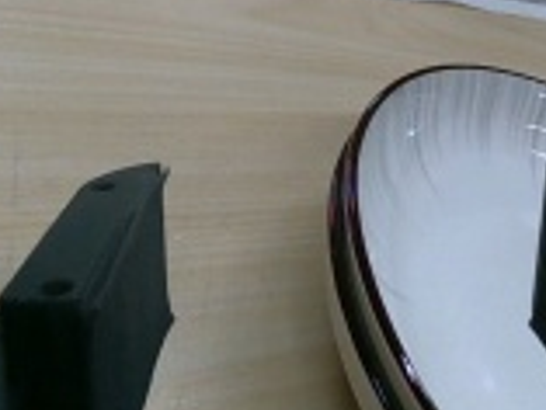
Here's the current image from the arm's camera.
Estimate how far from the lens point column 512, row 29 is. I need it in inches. 14.3 in.
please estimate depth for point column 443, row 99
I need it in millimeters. 212 mm.
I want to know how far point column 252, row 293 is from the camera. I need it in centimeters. 18.1 cm.
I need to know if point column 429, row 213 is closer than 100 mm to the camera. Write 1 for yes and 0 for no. 0
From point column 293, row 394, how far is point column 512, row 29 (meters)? 0.260 m.
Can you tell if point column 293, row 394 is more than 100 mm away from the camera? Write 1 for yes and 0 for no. 1
